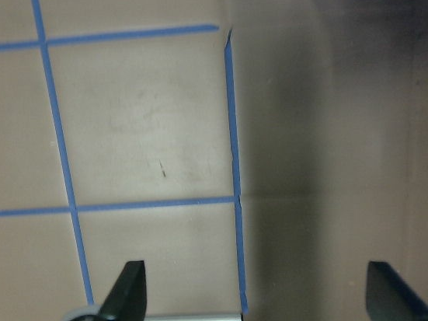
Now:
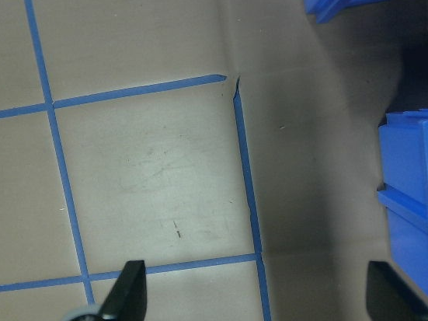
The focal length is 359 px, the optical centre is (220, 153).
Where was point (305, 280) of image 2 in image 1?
[277, 223]
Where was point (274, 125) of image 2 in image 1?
[261, 78]
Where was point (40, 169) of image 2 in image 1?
[32, 103]
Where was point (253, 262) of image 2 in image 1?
[231, 203]
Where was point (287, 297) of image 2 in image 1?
[259, 237]
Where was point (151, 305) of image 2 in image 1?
[135, 237]
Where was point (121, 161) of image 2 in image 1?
[112, 101]
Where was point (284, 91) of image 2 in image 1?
[274, 45]
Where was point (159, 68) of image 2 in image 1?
[154, 11]
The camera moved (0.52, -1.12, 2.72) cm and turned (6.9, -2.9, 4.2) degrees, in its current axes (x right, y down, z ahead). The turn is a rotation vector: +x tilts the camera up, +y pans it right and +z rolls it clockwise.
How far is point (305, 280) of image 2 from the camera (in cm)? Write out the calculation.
Same point in image 1: (277, 223)
Lens distortion: small
Without the rotation = (277, 223) rotated by (-6.9, 2.9, -4.2) degrees = (305, 265)
Disparity in y = 265 − 280 = -15 px
Pixels from centre = 265 − 153 = 112 px
Depth = (focal length × move down − pixels from centre × move ahead) ÷ disparity = (359 × (-1.12) − 112 × 2.72) ÷ (-15) = (-402.08 − 304.64) ÷ (-15) = -706.72 ÷ (-15) = 47.1 cm
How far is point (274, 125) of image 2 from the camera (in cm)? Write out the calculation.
Same point in image 1: (261, 78)
Lens distortion: small
Without the rotation = (261, 78) rotated by (-6.9, 2.9, -4.2) degrees = (275, 118)
Disparity in y = 118 − 125 = -7 px, too small to triangulate
Estimated depth ≈ 44.6 cm
